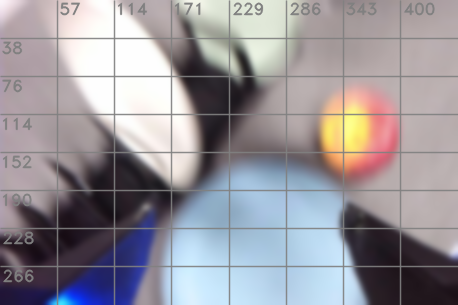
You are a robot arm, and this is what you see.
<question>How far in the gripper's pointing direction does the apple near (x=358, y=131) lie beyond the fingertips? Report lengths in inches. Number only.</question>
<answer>5.8</answer>
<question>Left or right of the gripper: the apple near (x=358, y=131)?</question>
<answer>right</answer>
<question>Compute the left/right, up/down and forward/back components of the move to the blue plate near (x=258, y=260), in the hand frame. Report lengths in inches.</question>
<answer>0.4 to the right / 5.7 down / 6.1 forward</answer>
